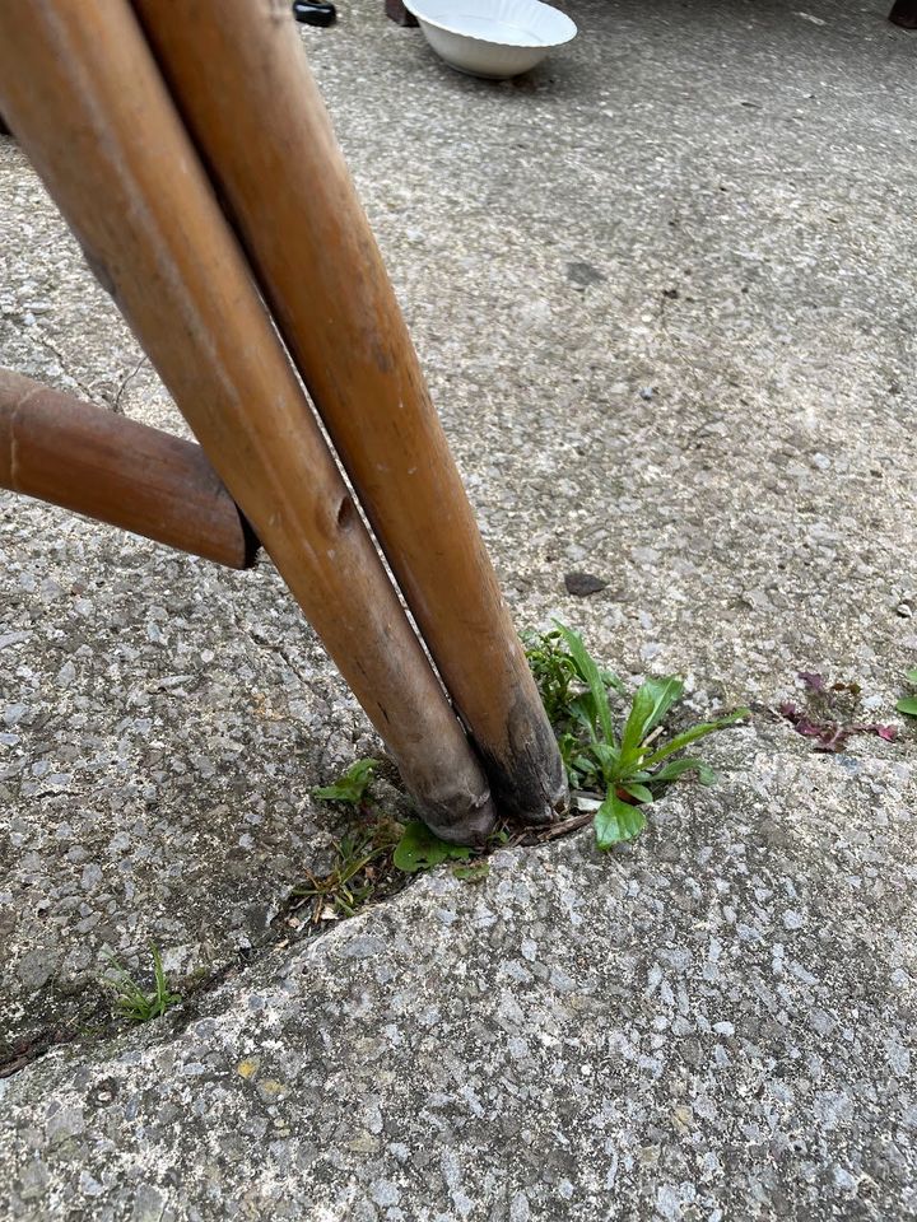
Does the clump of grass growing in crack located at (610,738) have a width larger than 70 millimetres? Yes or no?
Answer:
Yes
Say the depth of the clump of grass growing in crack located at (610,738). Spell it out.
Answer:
Seven hundred four millimetres
